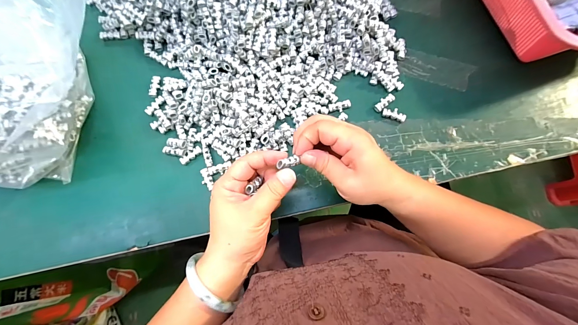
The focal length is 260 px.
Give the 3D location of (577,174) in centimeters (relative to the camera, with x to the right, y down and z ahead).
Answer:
(102.8, 4.1, 92.9)

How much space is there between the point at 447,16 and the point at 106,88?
19.93 inches

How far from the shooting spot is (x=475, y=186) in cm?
104.1

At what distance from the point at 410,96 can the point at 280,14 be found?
208 millimetres

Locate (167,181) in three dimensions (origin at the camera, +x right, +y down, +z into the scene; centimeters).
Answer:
(-15.6, 2.4, 33.4)

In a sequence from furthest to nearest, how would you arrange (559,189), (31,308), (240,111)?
(559,189)
(31,308)
(240,111)

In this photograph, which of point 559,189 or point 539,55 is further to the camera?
point 559,189

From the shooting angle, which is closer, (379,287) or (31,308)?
(379,287)

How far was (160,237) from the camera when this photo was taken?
0.32m

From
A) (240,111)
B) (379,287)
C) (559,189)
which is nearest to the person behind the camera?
(379,287)

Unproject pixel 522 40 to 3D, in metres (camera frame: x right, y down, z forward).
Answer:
(0.304, -0.159, 0.339)

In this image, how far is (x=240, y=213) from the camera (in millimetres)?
234

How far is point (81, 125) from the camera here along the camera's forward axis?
34.7 cm

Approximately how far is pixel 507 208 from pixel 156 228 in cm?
128.6

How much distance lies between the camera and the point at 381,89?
14.09 inches

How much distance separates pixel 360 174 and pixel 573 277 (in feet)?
0.61

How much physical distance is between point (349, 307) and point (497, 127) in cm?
31.3

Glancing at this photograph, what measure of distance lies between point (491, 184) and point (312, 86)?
1.06 meters

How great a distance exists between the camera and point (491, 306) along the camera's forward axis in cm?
17.6

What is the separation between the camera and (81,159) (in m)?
0.35

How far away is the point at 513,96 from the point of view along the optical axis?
36.4 cm

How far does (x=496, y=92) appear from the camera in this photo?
0.36 m

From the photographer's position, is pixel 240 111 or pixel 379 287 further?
pixel 240 111
